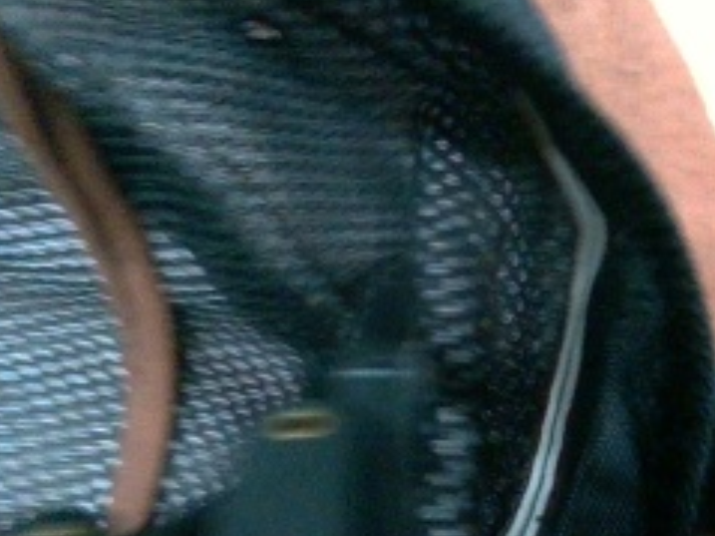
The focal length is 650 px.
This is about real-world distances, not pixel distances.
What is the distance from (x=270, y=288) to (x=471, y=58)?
0.154 feet

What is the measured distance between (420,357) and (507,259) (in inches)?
0.82

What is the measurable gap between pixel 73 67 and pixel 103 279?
3.4 centimetres

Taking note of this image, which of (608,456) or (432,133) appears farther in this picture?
(432,133)

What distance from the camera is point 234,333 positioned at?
10.6 centimetres

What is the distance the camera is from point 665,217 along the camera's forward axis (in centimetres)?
8.3

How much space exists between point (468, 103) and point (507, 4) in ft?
0.05

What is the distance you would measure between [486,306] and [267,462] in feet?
0.15

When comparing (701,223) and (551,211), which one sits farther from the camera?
(701,223)

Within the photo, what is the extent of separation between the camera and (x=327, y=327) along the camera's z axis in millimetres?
101

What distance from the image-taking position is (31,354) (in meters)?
0.11

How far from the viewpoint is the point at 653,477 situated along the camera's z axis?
81 millimetres

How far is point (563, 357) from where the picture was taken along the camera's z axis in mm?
91

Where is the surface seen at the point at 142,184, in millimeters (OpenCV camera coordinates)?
(-34, -13, 111)

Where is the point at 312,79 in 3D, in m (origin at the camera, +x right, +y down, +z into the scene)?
(-0.007, -0.031, 0.111)

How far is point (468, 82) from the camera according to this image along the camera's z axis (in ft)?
0.31

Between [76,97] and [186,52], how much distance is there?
0.061 feet

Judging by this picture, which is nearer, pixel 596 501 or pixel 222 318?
pixel 596 501

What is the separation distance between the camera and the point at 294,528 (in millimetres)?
62

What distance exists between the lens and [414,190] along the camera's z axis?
0.11m

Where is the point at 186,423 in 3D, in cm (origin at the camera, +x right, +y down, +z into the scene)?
(-2.4, 2.3, 9.8)
